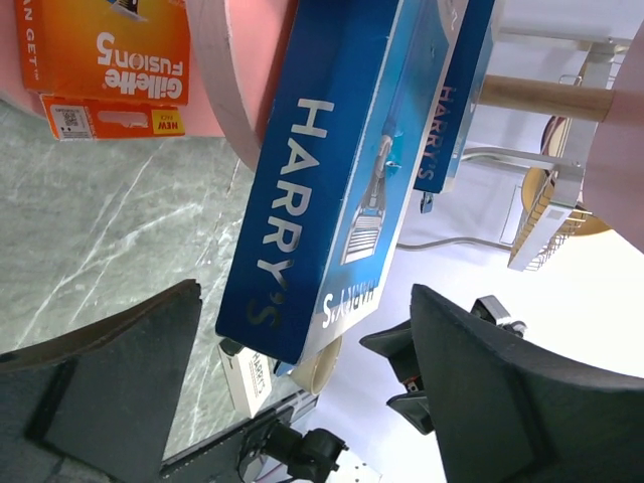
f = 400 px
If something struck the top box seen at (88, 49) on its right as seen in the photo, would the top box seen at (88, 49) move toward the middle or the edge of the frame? the edge
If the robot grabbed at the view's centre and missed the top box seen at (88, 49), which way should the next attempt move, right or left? left
